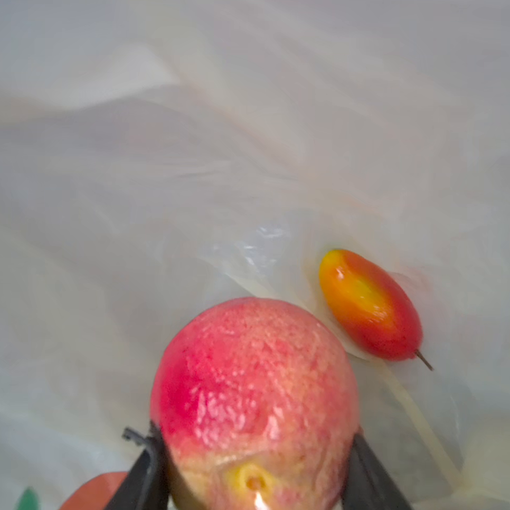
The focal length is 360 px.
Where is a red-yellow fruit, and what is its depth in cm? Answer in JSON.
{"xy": [255, 404], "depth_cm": 7.9}
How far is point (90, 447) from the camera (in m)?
0.215
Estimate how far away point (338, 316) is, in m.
0.248
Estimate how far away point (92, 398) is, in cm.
23.1
